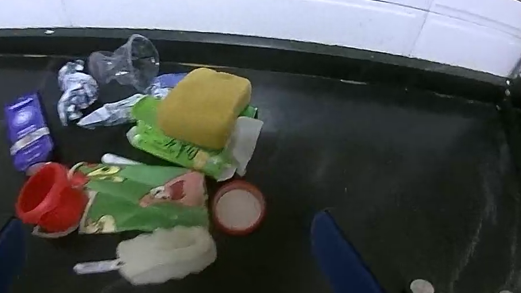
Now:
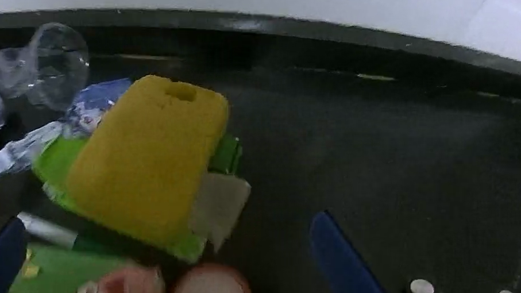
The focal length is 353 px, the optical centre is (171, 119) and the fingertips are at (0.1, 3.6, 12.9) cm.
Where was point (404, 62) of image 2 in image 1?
[373, 70]
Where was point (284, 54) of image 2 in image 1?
[289, 64]
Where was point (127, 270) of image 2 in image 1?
[186, 175]
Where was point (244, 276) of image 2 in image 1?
[261, 191]
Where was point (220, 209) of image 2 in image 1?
[244, 144]
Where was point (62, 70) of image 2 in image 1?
[139, 68]
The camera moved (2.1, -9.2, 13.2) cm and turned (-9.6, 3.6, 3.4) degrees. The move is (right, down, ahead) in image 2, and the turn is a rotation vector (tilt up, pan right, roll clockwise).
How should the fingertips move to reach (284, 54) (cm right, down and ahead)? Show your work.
Same point in image 1: (289, 64)
Lens distortion: small
Without the rotation = (289, 64) rotated by (9.6, -3.6, -3.4) degrees = (264, -4)
Shift in y = -4 − 54 = -58 px
Pixels from centre = -4 − 119 = -123 px
Depth = (focal length × move down − pixels from centre × move ahead) ÷ shift = (353 × (-9.2) − (-123) × 13.2) ÷ (-58) = (-3247.6 − (-1623.6)) ÷ (-58) = -1624 ÷ (-58) = 28.0 cm
Right of the camera ≈ 9.4 cm
Down from the camera ≈ -5.4 cm
From the fingertips = (right, down, depth) − fingertips = (9.4, -5.4, 28.0) − (0.1, 3.6, 12.9) = (9.3, -9.0, 15.1) cm
If I closed now, would that point be between the fingertips? no
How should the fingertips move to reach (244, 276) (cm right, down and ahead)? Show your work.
Same point in image 1: (261, 191)
Lens distortion: noticeable, but triangulation still works here
Without the rotation = (261, 191) rotated by (9.6, -3.6, -3.4) degrees = (239, 126)
Shift in y = 126 − 276 = -150 px
Pixels from centre = 126 − 119 = 7 px
Depth = (focal length × move down − pixels from centre × move ahead) ÷ shift = (353 × (-9.2) − 7 × 13.2) ÷ (-150) = (-3247.6 − 92.4) ÷ (-150) = -3340 ÷ (-150) = 22.3 cm
Right of the camera ≈ 5.0 cm
Down from the camera ≈ 10.8 cm
From the fingertips = (right, down, depth) − fingertips = (5.0, 10.8, 22.3) − (0.1, 3.6, 12.9) = (4.9, 7.2, 9.4) cm
If I closed now, would that point be between the fingertips? no
